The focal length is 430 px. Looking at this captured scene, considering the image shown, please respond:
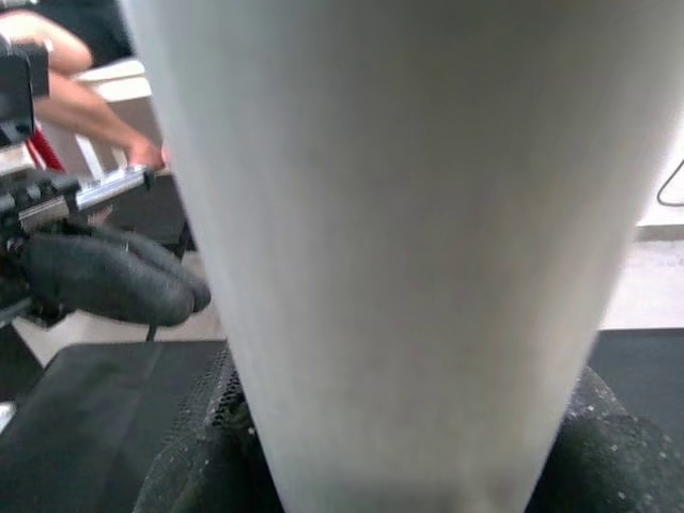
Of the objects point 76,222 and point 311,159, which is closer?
point 311,159

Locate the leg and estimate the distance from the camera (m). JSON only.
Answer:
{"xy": [395, 245], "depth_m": 0.045}

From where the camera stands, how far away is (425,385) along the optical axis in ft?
0.17

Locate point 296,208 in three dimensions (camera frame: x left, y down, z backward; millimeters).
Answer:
(5, -4, -44)

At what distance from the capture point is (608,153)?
42mm

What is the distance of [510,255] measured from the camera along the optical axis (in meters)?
0.05

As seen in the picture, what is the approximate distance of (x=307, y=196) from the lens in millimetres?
43

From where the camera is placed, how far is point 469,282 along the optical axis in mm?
47

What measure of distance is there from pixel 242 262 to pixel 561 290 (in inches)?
1.45

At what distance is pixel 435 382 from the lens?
0.05 meters

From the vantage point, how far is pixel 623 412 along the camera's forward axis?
0.204ft

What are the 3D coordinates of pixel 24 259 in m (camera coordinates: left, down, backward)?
(0.124, 0.003, -0.167)

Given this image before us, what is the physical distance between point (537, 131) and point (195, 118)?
0.03 metres

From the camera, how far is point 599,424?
0.197 feet

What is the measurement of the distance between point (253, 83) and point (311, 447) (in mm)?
43

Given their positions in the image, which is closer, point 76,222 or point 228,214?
point 228,214

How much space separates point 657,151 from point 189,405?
6.8 centimetres
